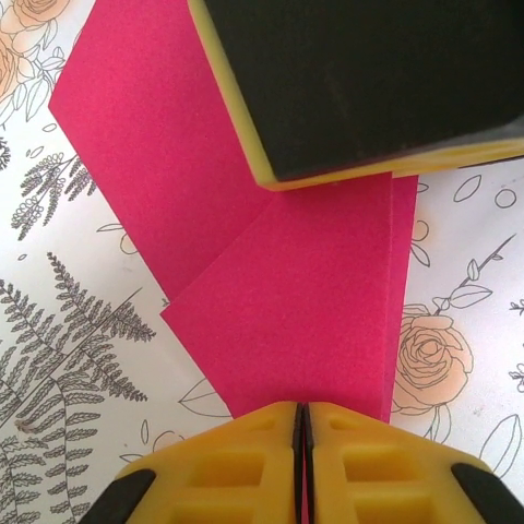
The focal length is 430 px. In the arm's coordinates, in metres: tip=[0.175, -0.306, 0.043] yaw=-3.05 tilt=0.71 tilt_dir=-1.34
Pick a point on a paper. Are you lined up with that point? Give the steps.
Paper: at (284, 308)
Going straight down, the gripper lands at: (317, 406)
Gap right in the picture ≈ -0.005 m
Gap up in the picture ≈ 0.026 m
Picture right, in the arm's axes = (cos(yaw), sin(yaw)) = (cos(-3.05), sin(-3.05)) = (-0.996, -0.091)
Picture up, in the arm's axes = (-sin(yaw), cos(yaw)) = (0.091, -0.996)
Move = gap right * picture right + gap up * picture up = -0.005 * (-0.996, -0.091) + 0.026 * (0.091, -0.996) = (0.007, -0.025) m
Target = tip + move = (0.175, -0.306) + (0.007, -0.025) = (0.182, -0.331) m
Distance to move = sqrt(0.007^2 + (-0.025)^2) = 0.026 m
Lined up (within 0.02 m)? 0.026 >= 0.02, so no
